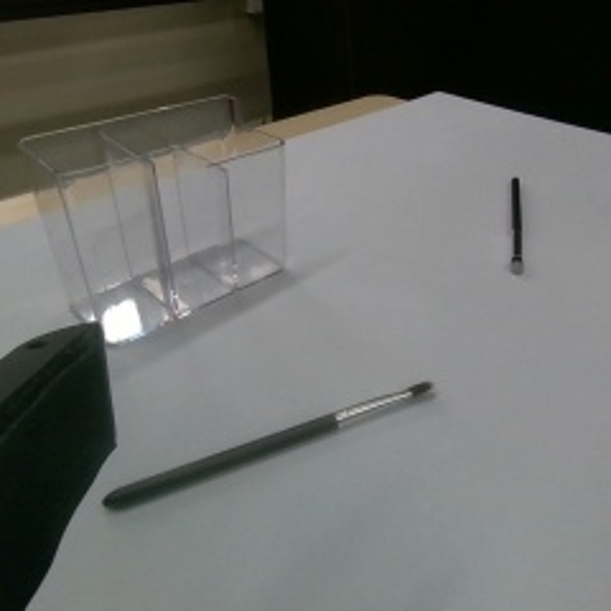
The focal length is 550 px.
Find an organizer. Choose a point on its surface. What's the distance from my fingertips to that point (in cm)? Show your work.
Where the fingertips would meet: at (363, 342), depth ~ 11.4 cm
Organizer: at (159, 182), depth ~ 27.0 cm
Ahead = object depth - fingertip depth = 27.0 - 11.4 = 15.6 cm
Right of the fingertips ~ -8.7 cm
Down from the fingertips ~ -6.8 cm
Total distance = sqrt(ahead**2 + right**2 + down**2) = sqrt(15.6**2 + (-8.7)**2 + (-6.8)**2) = 19.1 cm
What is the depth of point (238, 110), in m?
0.343
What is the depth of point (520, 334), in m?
0.312
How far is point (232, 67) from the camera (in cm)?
179.5
